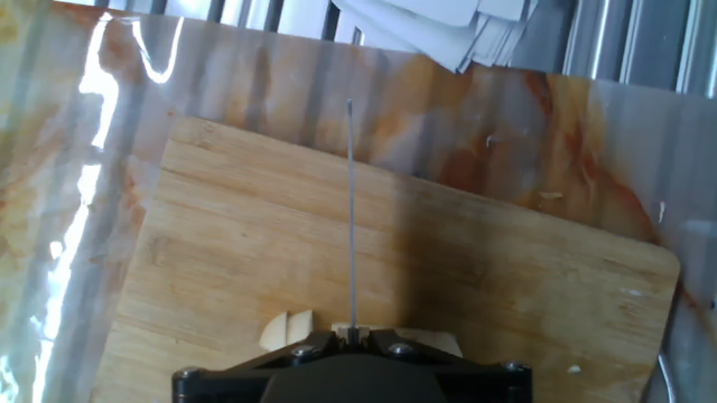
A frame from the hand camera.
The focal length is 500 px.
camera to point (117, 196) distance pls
I'd say 13.3 in.

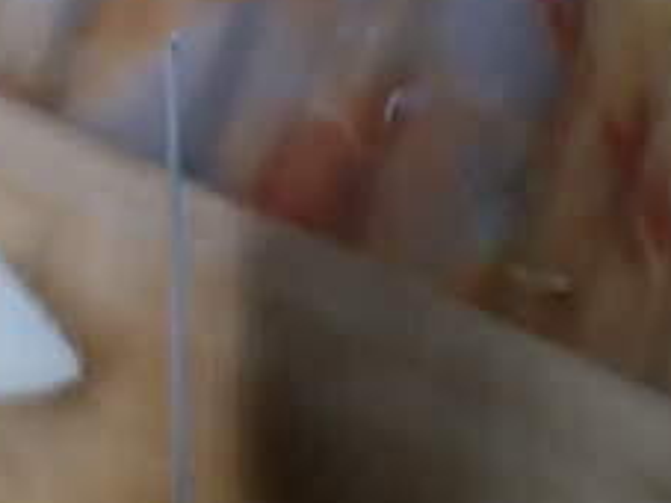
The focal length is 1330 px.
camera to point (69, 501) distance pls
I'd say 11.6 in.

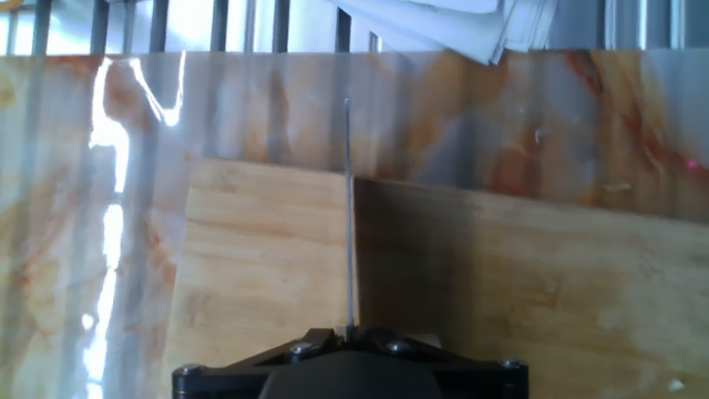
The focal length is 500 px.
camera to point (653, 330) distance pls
I'd say 10.8 in.

